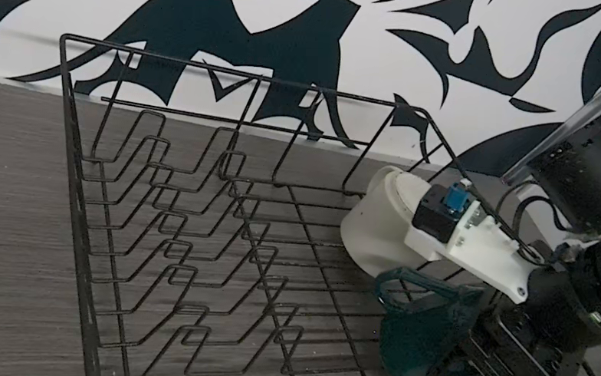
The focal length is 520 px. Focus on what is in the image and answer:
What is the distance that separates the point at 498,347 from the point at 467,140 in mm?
539

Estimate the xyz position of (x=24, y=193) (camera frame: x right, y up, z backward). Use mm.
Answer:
(-253, -5, -427)

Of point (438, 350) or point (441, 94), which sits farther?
point (441, 94)

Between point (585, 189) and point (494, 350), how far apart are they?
0.12m

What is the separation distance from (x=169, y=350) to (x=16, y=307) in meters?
0.13

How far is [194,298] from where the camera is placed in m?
0.47

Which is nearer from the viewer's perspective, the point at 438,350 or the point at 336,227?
the point at 438,350

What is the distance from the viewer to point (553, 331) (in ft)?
1.36

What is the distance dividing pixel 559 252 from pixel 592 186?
0.08 metres

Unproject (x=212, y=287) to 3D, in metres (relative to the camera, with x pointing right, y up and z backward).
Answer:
(-0.085, -0.087, -0.480)

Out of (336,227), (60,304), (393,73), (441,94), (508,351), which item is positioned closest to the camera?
(60,304)

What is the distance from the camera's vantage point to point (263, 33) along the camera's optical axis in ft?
2.02

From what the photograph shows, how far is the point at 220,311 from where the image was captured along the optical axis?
0.46 m

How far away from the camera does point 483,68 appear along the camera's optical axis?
2.612 feet

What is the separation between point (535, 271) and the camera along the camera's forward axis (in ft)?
1.42

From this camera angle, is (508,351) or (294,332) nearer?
(508,351)

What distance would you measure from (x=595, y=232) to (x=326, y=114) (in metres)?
0.42

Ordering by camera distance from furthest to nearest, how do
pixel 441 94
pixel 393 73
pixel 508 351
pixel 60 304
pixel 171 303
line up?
pixel 441 94, pixel 393 73, pixel 171 303, pixel 508 351, pixel 60 304

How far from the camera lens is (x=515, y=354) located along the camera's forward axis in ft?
1.35

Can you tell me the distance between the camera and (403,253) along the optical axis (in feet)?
1.83

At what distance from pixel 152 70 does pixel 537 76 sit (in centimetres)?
57.1

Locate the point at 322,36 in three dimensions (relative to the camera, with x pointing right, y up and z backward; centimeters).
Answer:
(2.0, 17.4, -65.0)

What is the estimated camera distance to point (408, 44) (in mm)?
713
